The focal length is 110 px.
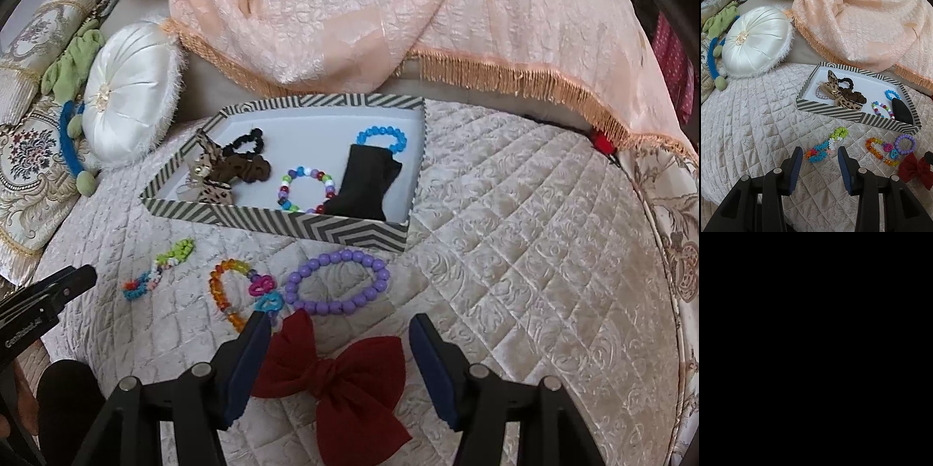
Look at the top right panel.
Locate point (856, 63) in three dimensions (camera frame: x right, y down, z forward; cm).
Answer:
(15.4, -21.0, 39.3)

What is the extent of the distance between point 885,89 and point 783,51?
40.6 cm

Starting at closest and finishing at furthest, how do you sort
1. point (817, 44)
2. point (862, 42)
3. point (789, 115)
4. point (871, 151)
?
point (871, 151)
point (789, 115)
point (862, 42)
point (817, 44)

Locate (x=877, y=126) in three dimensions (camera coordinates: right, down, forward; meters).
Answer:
(0.141, 0.022, 0.234)

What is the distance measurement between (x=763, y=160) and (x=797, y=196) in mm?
89

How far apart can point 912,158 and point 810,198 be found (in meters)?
0.210

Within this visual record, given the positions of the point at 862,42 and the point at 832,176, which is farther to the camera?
the point at 862,42

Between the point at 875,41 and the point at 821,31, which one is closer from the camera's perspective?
the point at 875,41

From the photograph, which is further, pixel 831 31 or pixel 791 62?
pixel 791 62

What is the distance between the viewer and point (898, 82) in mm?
334

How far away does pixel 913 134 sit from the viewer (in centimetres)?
21.8

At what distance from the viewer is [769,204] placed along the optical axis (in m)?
0.043

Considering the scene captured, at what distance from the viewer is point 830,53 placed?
1.397 feet

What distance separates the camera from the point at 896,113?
0.248 m

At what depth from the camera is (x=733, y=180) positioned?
0.476 ft

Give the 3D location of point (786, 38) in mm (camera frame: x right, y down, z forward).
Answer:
(-121, -302, 350)

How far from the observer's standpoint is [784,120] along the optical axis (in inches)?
9.73

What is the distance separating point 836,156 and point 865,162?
2.24 inches

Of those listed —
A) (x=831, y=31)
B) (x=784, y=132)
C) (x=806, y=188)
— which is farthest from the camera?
(x=831, y=31)

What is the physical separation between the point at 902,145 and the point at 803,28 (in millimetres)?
554

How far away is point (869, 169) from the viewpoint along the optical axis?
171 mm

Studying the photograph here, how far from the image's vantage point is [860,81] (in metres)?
0.359
